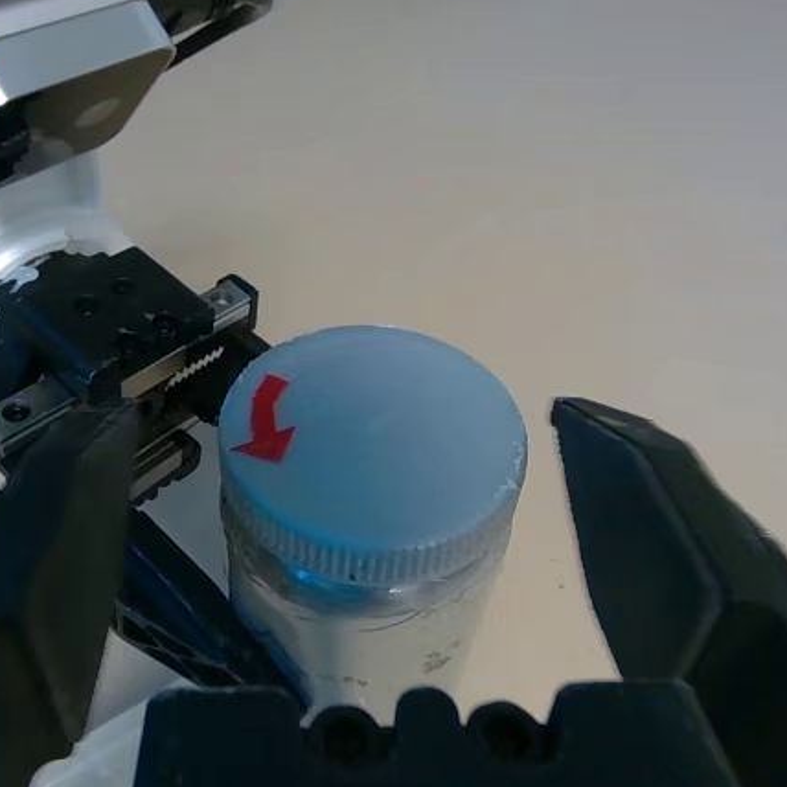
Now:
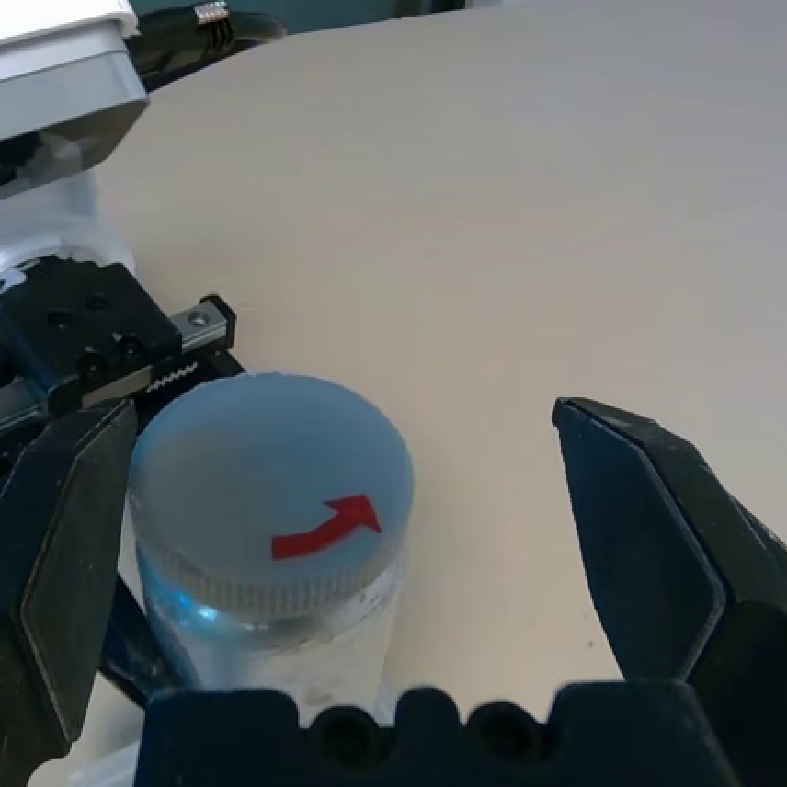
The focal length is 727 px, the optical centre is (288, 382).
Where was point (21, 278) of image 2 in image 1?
[33, 274]
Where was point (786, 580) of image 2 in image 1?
on the gripper
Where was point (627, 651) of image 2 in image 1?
on the gripper
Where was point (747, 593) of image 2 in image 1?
on the gripper
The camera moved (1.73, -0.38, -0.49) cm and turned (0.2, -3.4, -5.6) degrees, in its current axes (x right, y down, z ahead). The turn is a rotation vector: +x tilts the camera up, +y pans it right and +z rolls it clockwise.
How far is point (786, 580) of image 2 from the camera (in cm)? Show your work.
In image 1: it moves with the camera, so can't triangulate
Depth by eye ~ 7.8 cm
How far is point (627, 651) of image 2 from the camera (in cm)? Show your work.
In image 1: it moves with the camera, so can't triangulate
Depth by eye ~ 9.6 cm
